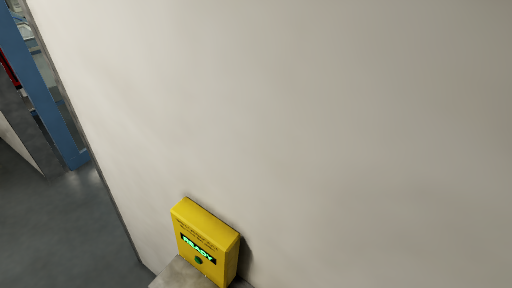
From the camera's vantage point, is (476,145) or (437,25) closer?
(437,25)

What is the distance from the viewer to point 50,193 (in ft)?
7.351

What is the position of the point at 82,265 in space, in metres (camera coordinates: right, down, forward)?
(-1.224, 0.857, 1.847)

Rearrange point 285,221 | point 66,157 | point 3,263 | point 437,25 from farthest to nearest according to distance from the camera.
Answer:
1. point 66,157
2. point 3,263
3. point 285,221
4. point 437,25

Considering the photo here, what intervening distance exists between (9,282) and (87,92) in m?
1.770

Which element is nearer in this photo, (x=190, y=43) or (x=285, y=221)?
(x=190, y=43)

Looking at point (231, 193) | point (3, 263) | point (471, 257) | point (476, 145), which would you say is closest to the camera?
point (476, 145)

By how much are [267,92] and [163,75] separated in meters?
0.263

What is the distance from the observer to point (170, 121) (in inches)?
25.38

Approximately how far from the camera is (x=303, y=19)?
1.091 ft

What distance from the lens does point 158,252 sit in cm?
144.6

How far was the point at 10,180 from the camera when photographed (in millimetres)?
2295

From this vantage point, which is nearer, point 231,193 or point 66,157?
point 231,193

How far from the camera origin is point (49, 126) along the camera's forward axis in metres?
2.075

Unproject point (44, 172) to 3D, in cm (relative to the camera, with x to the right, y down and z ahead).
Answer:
(-181.3, 24.4, 224.3)

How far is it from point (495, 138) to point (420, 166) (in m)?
0.084

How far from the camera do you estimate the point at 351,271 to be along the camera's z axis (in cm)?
55.4

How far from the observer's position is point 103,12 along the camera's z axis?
56.3 cm

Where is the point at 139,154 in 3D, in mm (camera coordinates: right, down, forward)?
(-385, 35, 865)

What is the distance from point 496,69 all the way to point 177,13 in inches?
17.36

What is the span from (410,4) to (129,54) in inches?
21.78

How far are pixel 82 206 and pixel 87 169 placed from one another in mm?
425

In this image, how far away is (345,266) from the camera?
1.825 feet
